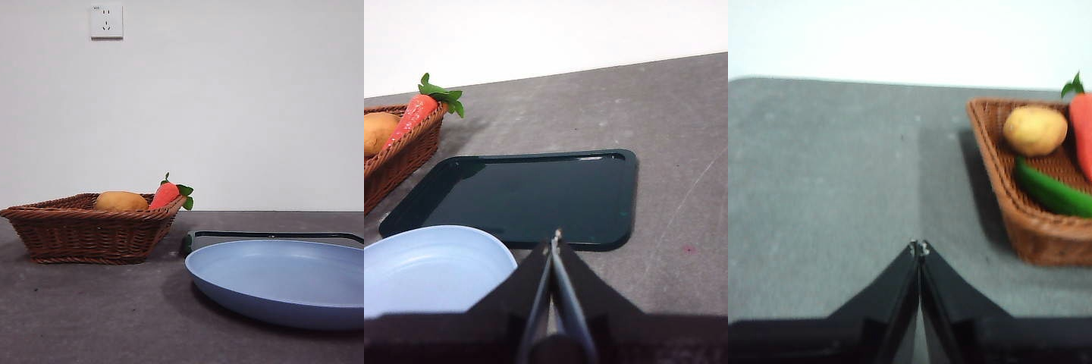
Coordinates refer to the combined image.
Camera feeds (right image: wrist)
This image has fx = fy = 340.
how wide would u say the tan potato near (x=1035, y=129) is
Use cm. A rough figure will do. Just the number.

8

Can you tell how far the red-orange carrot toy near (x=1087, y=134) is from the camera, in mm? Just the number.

433

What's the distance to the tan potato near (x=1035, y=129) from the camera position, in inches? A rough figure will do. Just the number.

17

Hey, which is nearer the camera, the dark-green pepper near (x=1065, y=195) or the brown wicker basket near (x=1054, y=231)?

brown wicker basket

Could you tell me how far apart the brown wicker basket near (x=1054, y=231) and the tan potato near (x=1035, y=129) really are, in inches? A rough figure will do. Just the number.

8

